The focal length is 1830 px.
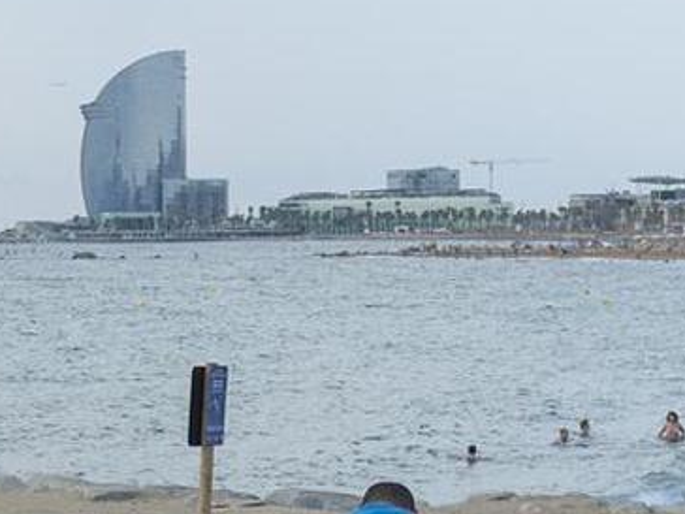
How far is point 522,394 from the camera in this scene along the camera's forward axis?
4934 centimetres

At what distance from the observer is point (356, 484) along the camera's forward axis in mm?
31886

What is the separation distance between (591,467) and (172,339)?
46067mm

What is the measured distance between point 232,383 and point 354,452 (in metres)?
17.3

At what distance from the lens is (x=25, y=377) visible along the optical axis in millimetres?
56417

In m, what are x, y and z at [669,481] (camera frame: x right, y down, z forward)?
(5.41, 3.71, 29.92)

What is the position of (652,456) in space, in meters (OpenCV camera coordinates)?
(5.82, 3.74, 34.00)

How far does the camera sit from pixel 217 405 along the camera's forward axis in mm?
17469

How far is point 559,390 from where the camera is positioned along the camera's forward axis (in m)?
50.1

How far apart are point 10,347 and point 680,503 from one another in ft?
156

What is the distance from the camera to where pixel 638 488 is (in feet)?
95.7

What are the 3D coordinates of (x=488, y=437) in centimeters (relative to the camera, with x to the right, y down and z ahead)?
(308, 382, 3851)

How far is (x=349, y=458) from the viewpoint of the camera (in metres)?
35.4

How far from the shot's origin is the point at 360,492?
95.9 feet

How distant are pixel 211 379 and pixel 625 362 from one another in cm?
4478

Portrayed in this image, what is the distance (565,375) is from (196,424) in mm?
39048

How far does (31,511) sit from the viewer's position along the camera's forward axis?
66.3 ft
